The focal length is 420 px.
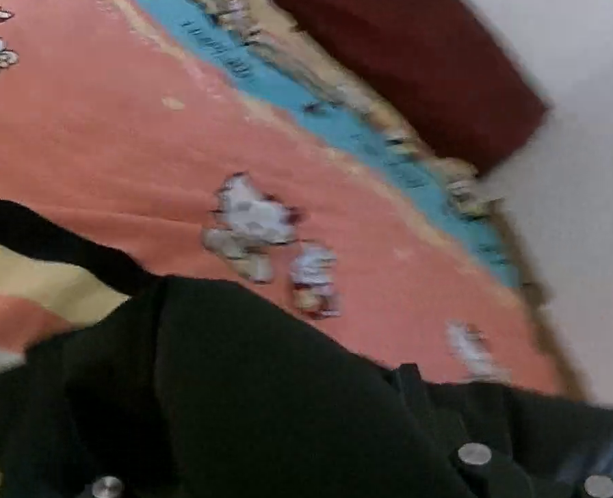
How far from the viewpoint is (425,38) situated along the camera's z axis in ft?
4.237

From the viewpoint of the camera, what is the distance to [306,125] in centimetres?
90.9

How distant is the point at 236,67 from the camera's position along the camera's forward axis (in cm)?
83.3

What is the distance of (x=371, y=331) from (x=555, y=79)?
1.524m

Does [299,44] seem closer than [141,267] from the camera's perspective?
No

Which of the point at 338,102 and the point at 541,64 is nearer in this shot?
the point at 338,102

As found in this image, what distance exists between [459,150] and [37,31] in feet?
4.892

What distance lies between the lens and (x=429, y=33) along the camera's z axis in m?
1.279

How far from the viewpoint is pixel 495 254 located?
1.262 m

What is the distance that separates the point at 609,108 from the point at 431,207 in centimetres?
92.5

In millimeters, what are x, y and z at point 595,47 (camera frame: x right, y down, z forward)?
(1203, -893, 1328)

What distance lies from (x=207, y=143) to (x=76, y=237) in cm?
30.1

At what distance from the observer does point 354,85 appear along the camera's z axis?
1326 mm

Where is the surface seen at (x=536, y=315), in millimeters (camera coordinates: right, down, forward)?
(710, 203, 1153)

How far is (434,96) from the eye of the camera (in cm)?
141.5

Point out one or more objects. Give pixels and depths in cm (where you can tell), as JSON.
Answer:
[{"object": "striped pink blanket", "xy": [99, 148], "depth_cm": 42.6}, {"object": "dark jacket", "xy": [250, 422]}, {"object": "headboard", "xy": [386, 5], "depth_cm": 122.0}]

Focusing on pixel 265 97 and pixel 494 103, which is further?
pixel 494 103

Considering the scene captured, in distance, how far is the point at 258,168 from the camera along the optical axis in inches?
25.82
